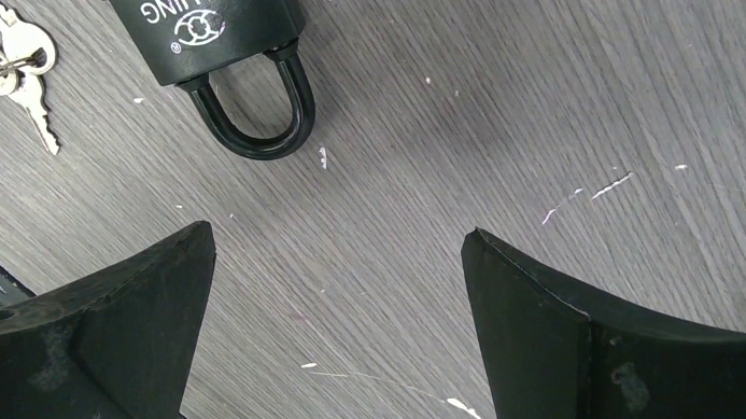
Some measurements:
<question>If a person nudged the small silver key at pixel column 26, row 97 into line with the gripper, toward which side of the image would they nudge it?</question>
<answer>Right</answer>
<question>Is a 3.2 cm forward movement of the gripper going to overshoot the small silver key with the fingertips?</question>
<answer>No</answer>
